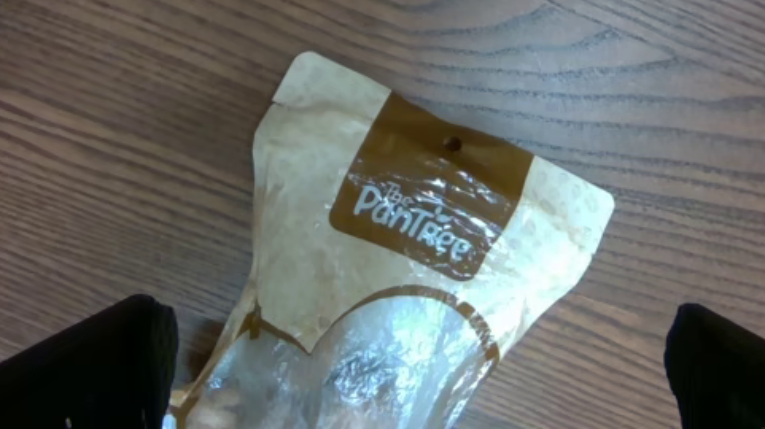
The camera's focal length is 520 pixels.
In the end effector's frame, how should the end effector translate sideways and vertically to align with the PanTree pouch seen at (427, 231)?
Right by 0.4 cm, then down by 5.6 cm.
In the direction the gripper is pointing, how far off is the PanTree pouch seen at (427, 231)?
Approx. 10.8 cm.
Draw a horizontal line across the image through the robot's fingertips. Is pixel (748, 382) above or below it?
Below.
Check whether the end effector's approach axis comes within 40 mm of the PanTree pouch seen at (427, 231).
no
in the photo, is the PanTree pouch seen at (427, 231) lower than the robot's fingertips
No.
